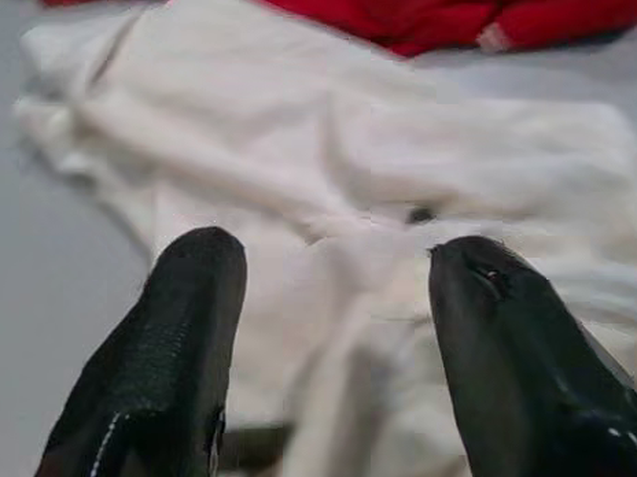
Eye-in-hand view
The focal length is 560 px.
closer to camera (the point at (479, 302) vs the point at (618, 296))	The point at (479, 302).
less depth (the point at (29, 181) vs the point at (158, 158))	The point at (158, 158).
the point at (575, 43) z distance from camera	29.8 centimetres.
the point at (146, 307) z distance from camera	7.1 centimetres.
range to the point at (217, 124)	28.1 centimetres.
